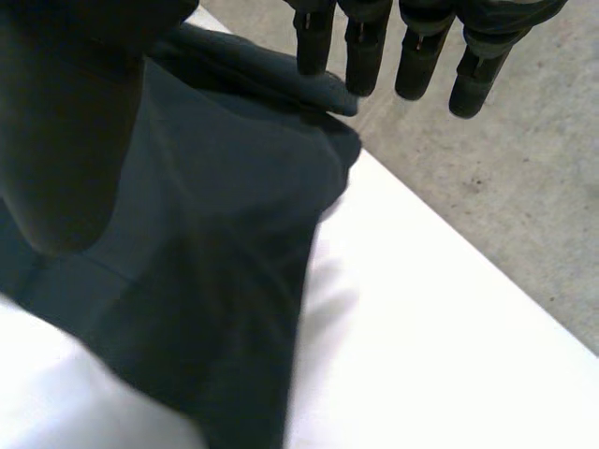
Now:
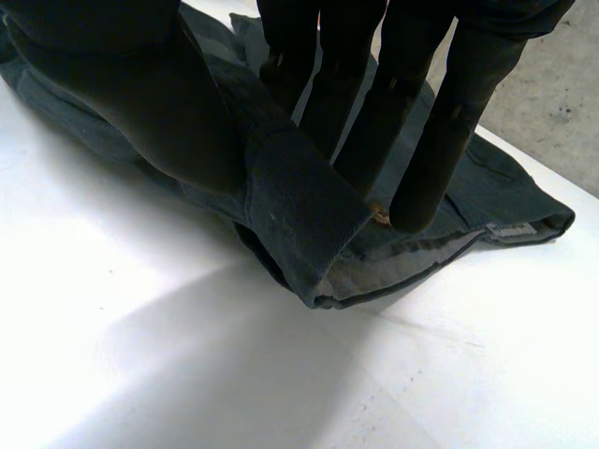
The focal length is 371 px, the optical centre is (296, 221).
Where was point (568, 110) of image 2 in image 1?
[479, 182]
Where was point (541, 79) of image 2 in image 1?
[458, 149]
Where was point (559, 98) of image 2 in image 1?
[472, 169]
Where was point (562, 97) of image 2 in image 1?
[474, 169]
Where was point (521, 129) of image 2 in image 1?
[438, 192]
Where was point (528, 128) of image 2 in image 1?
[444, 192]
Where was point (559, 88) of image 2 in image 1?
[472, 159]
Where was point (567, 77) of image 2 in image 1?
[480, 151]
